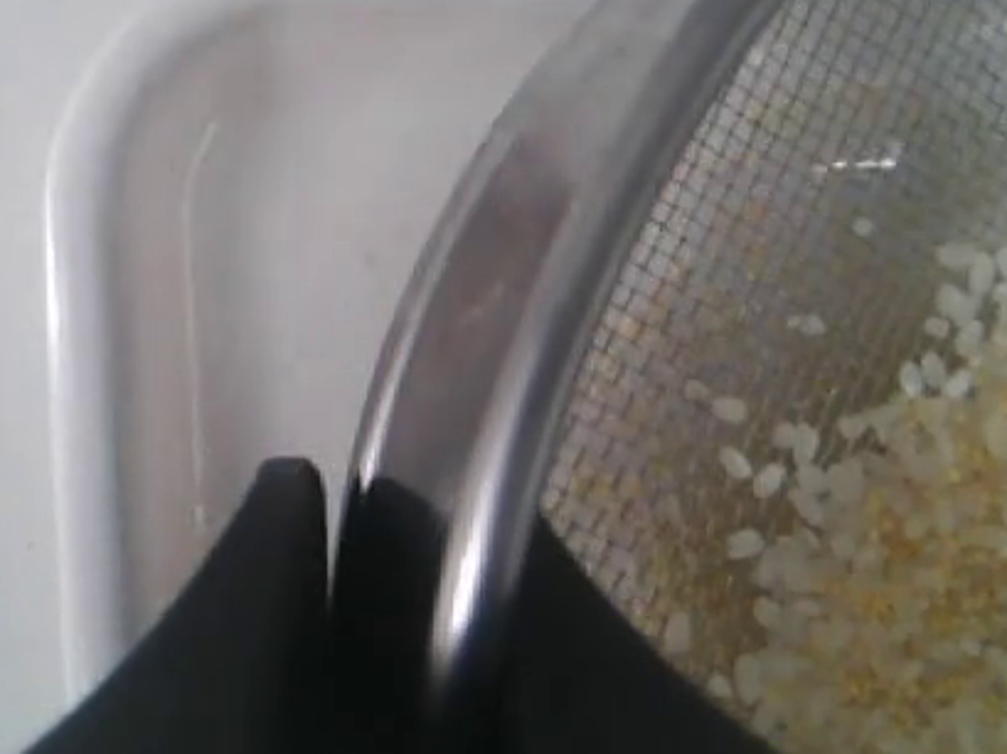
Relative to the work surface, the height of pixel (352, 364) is 0.00 metres.
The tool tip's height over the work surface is 0.05 metres.
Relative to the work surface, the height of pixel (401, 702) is 0.08 metres.
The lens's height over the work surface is 0.16 metres.
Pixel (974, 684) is 0.05 metres above the work surface.
